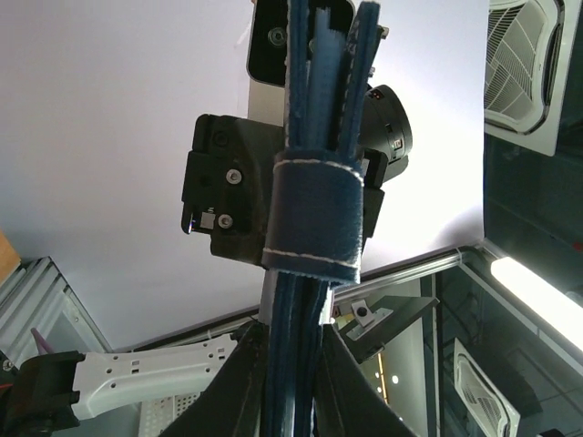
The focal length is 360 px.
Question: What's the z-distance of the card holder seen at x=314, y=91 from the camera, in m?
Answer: 0.079m

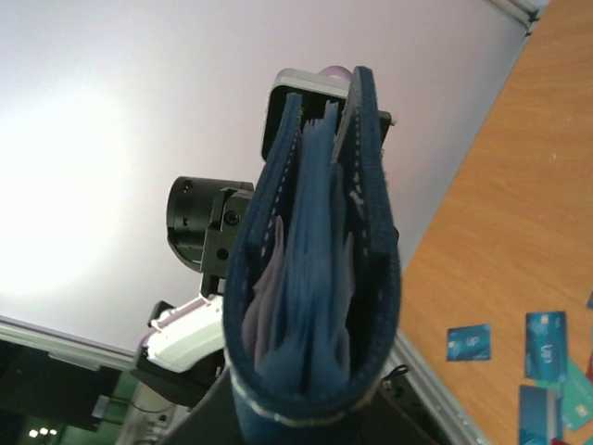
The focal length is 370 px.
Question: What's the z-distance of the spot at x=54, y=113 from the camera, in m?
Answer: 0.649m

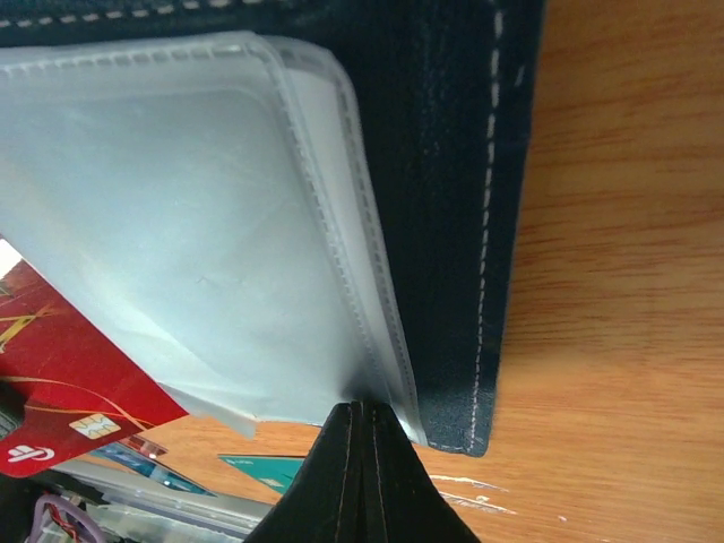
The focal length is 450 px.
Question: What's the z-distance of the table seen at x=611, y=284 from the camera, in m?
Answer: 0.058m

